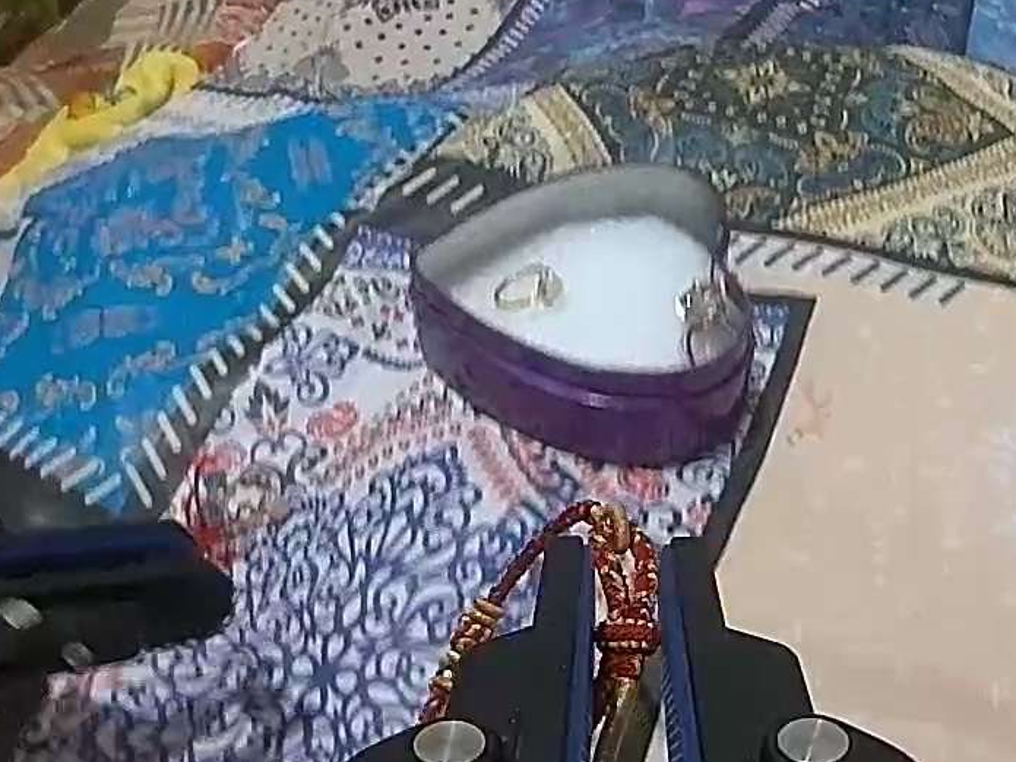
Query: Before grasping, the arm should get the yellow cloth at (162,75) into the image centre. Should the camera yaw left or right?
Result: left
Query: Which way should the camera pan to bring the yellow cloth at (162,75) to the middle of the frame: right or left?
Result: left
